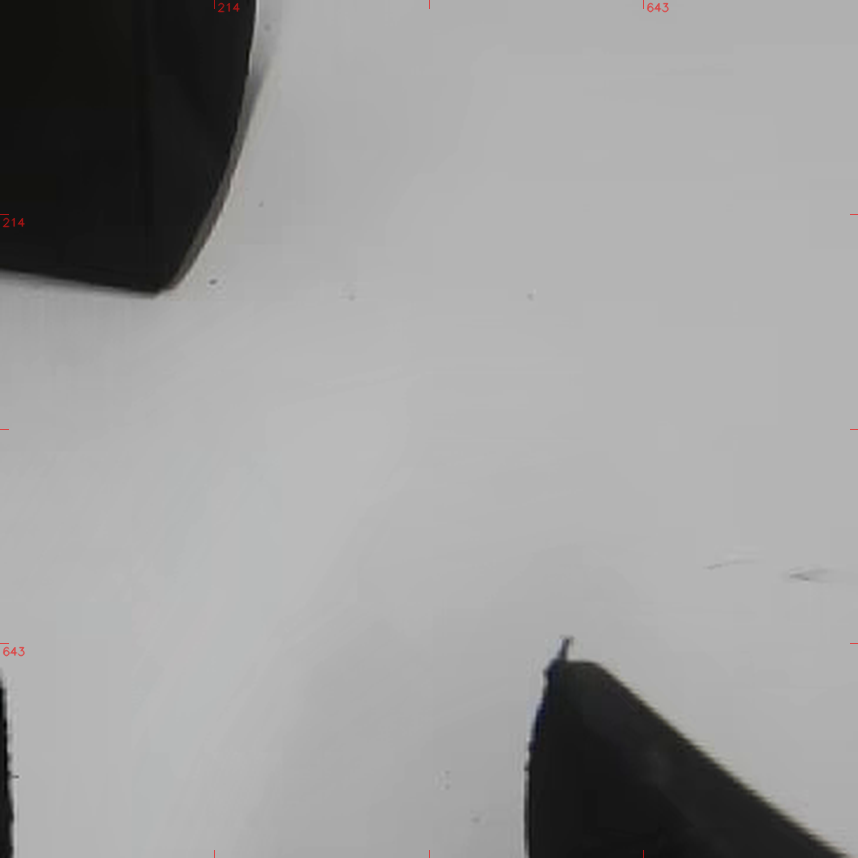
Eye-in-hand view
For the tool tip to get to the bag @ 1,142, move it 0.090 metres left, 0.026 metres up and 0.326 metres forward.
